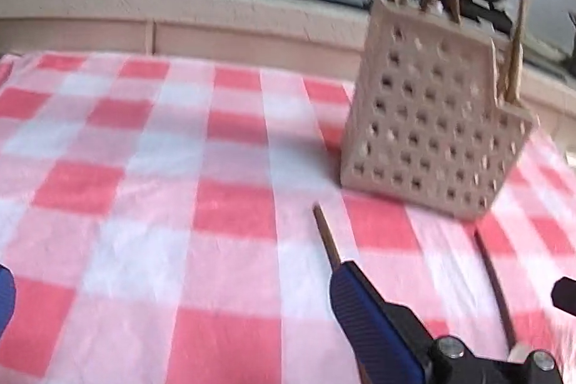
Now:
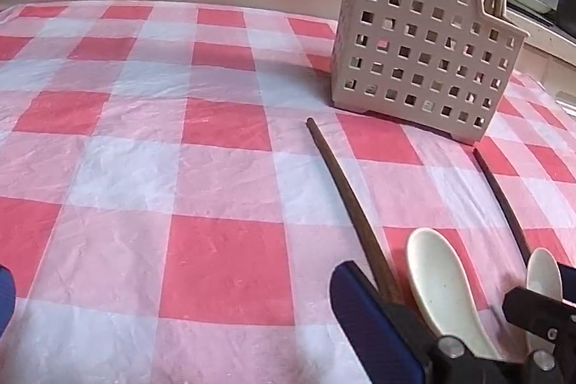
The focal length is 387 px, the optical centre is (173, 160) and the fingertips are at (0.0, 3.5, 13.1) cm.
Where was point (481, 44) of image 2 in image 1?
[489, 131]
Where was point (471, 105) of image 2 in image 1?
[476, 188]
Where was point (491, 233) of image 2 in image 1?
[479, 322]
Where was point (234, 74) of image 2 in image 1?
[247, 148]
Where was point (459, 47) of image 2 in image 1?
[468, 135]
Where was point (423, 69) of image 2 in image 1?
[431, 155]
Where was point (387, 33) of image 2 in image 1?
[398, 120]
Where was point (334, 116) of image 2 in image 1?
[341, 199]
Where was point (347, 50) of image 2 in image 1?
[358, 134]
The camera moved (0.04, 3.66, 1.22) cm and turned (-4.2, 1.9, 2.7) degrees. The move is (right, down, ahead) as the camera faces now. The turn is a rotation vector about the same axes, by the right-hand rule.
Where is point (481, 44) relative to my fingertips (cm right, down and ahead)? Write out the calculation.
Same point in image 1: (489, 131)
Lens distortion: too large to triangulate
Estimated depth: about 20.3 cm
Right of the camera: about 22.2 cm
Down from the camera: about -8.4 cm
From the fingertips = (right, down, depth) - fingertips = (22.2, -8.4, 20.3) - (0.0, 3.5, 13.1) = (22.2, -11.9, 7.2) cm
Between the fingers? no
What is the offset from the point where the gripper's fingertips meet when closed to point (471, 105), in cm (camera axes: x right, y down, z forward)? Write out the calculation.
Same point in image 1: (476, 188)
Lens distortion: too large to triangulate
Estimated depth: about 23.2 cm
Right of the camera: about 23.2 cm
Down from the camera: about -4.3 cm
From the fingertips = (right, down, depth) - fingertips = (23.2, -4.3, 23.2) - (0.0, 3.5, 13.1) = (23.2, -7.8, 10.1) cm
Between the fingers? no
